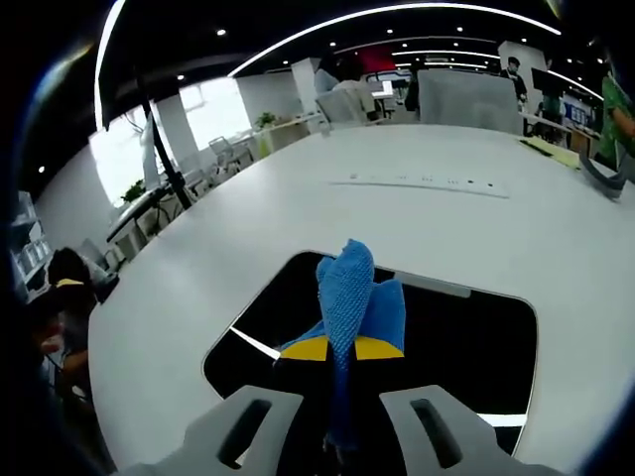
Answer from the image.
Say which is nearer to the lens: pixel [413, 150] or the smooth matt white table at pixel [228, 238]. smooth matt white table at pixel [228, 238]
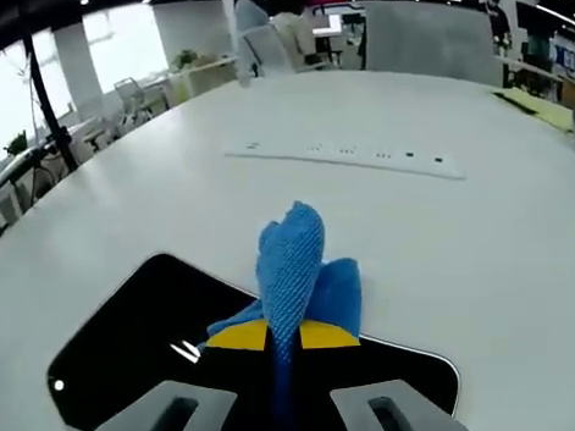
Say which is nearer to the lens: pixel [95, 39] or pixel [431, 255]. pixel [431, 255]
